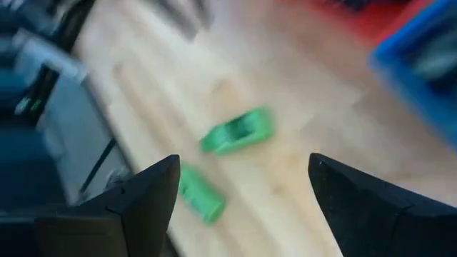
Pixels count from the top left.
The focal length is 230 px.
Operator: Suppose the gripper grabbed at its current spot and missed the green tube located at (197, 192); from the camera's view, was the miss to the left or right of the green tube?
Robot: right
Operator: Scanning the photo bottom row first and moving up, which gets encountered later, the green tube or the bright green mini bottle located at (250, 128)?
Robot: the bright green mini bottle
